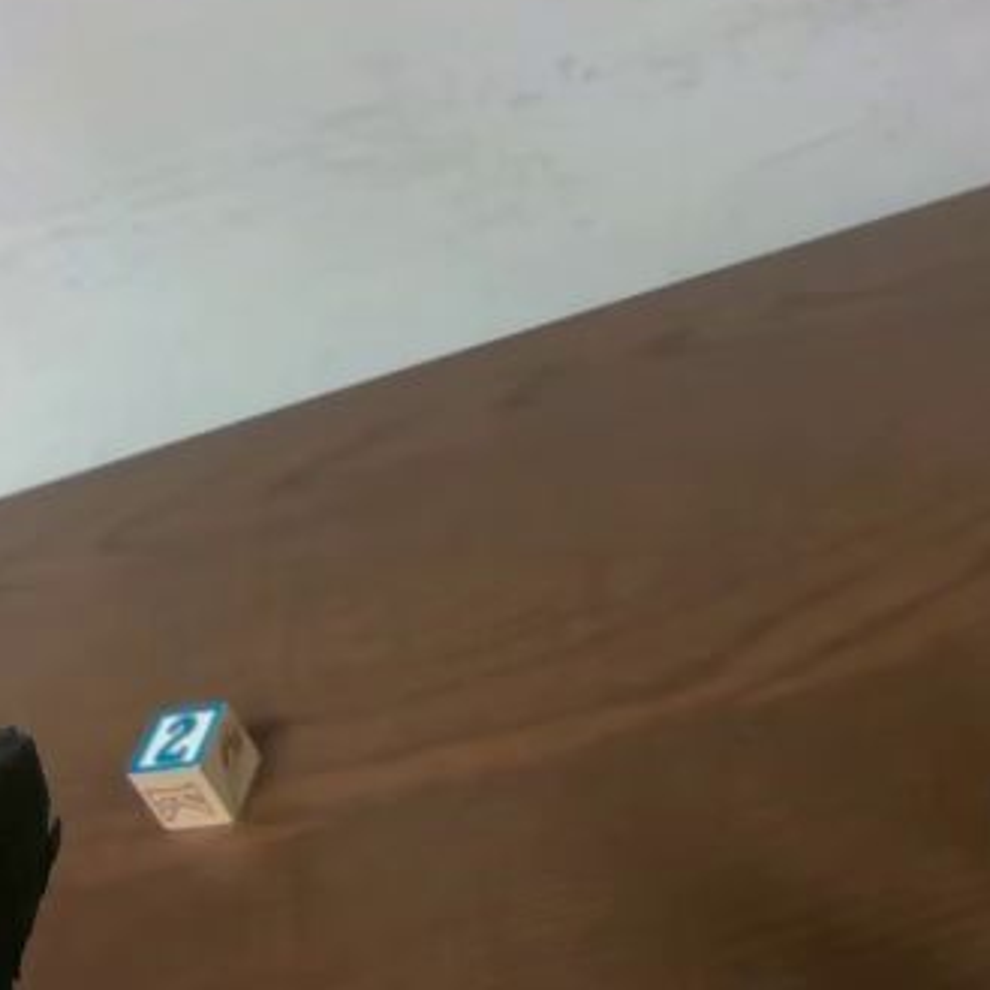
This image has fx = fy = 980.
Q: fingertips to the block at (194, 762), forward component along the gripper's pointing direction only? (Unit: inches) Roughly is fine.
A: 7 in
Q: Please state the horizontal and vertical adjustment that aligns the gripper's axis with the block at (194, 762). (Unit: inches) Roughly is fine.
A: 4 in to the left, 6 in down
